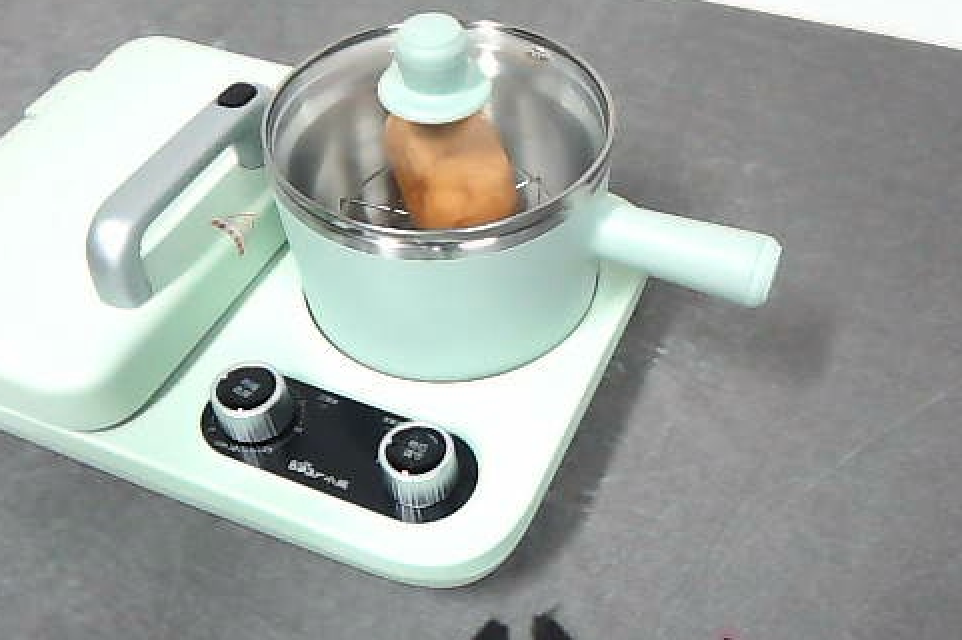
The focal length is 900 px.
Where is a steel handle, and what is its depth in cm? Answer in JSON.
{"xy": [119, 235], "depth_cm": 39.4}
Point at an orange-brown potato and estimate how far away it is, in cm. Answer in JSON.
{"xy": [451, 179], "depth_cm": 39.8}
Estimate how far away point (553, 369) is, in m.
0.434
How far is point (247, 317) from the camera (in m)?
0.453
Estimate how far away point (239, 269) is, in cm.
45.2
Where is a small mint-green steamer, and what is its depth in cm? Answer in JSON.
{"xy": [443, 287], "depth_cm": 37.9}
